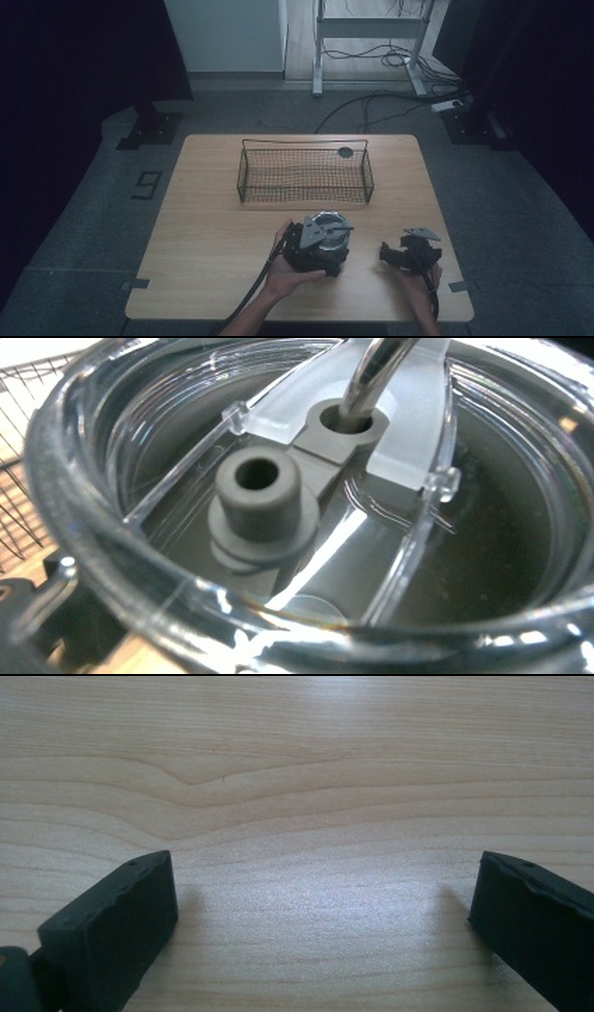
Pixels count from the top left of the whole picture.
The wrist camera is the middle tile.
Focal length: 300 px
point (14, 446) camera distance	12.2 inches
